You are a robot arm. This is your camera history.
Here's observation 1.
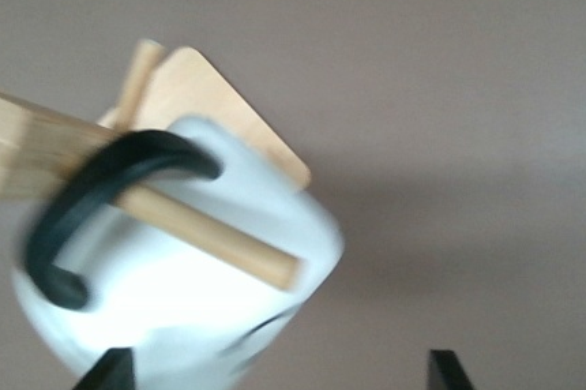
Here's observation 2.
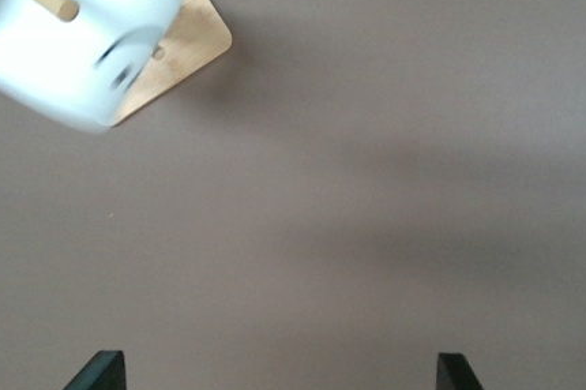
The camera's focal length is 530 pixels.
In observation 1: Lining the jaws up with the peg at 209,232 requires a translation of 1.9 centimetres to the left and 5.0 centimetres up.
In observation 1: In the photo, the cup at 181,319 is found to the left of the gripper.
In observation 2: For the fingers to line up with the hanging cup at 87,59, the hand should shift 9.4 centimetres to the left.
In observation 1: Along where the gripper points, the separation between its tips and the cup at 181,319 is 1.4 centimetres.
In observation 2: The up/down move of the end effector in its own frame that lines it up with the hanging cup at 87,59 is 11.1 centimetres up.
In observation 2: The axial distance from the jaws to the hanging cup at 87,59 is 8.6 centimetres.
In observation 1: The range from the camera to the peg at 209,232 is 14.5 centimetres.
